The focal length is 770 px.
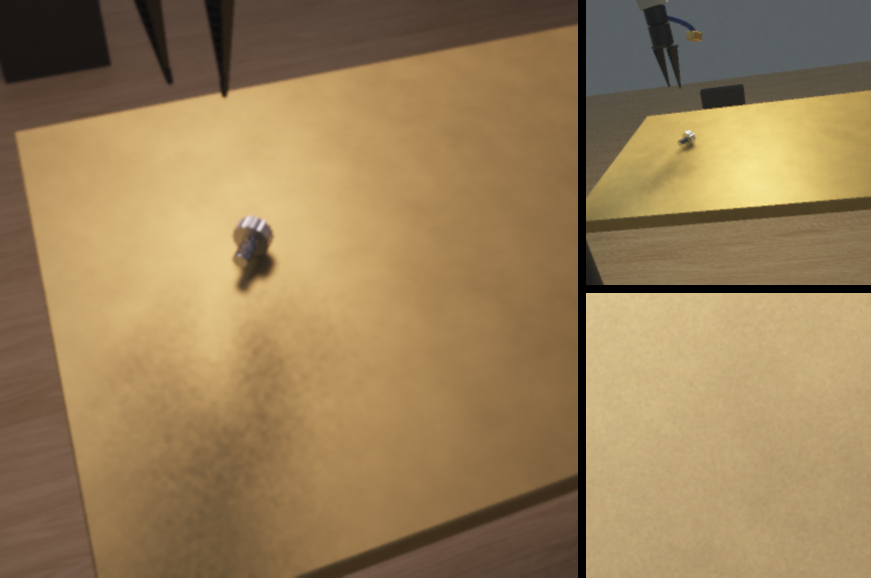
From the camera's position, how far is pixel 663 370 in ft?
0.85

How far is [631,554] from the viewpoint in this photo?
278 mm

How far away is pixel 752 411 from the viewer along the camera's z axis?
261mm

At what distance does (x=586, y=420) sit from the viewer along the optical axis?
268mm

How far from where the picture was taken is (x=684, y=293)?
253 mm

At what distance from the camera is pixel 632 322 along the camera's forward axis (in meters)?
0.26
